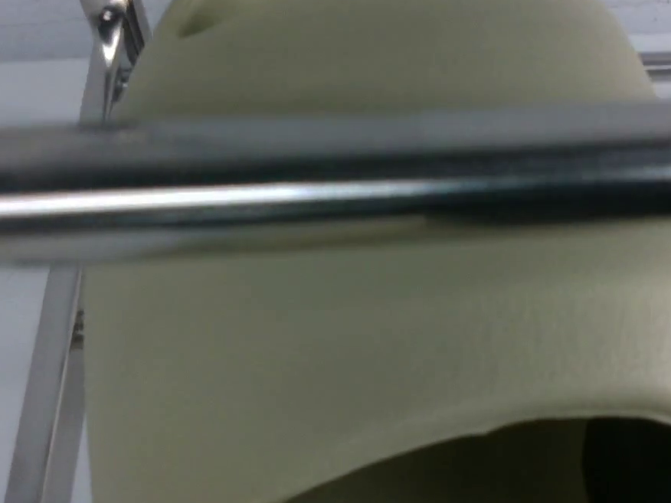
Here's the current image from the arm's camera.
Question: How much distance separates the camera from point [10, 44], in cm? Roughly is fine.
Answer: about 37 centimeters

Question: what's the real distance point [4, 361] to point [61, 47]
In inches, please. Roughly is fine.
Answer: about 7 inches

